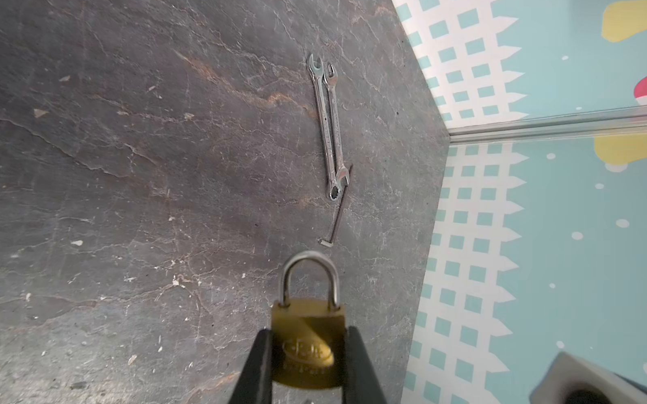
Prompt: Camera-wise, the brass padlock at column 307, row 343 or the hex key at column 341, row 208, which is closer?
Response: The brass padlock.

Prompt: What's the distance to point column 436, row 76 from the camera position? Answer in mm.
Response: 630 mm.

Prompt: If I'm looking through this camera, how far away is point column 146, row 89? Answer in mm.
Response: 187 mm.

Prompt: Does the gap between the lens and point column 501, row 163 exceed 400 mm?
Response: Yes.

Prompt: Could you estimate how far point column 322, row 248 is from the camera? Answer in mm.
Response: 353 mm.

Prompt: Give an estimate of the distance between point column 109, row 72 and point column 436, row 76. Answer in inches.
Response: 25.1 in.

